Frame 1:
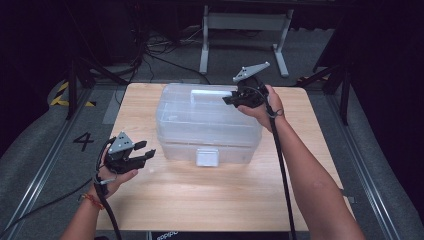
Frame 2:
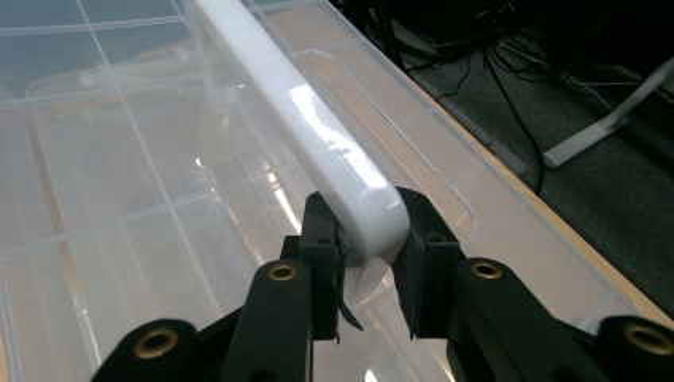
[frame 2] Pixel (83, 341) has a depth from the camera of 21.6cm.
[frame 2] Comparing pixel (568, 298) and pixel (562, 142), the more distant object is pixel (562, 142).
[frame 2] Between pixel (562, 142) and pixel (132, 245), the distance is 151.3cm.
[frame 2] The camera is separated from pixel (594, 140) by 132.1cm.
